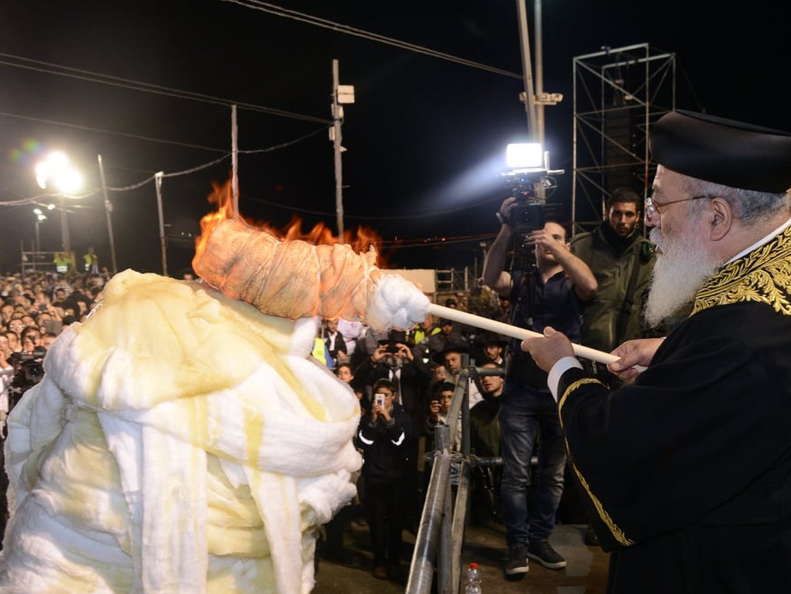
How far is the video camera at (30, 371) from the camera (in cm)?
488.3
